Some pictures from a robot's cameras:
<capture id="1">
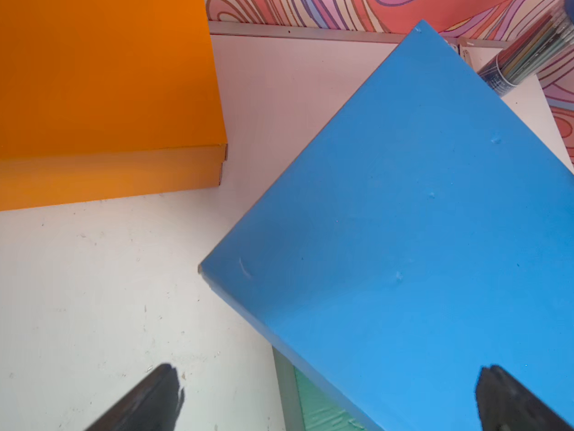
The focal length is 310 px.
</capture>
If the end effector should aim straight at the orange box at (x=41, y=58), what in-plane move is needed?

left by 22.8 cm and up by 7.8 cm

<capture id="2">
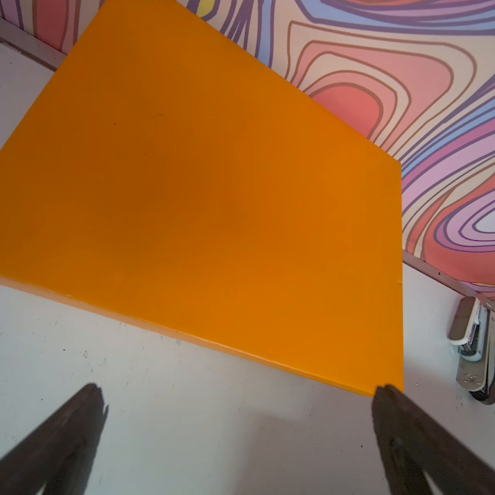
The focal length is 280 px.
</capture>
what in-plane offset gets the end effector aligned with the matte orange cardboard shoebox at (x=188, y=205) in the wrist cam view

left by 3.3 cm and up by 2.0 cm

